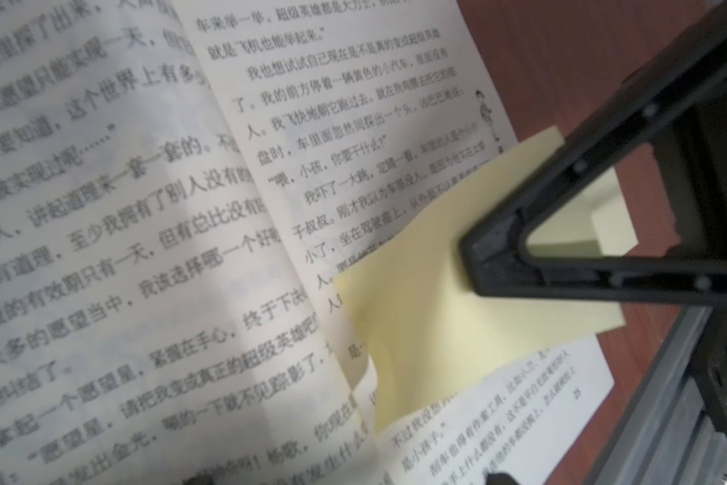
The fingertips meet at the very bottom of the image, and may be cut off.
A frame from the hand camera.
TCP advance needed to reach the page located at (78, 343): 1.0cm.
the page located at (78, 343) left or right of hand: Left.
Cam-frame fingertip up/down to face the page located at (78, 343): Up.
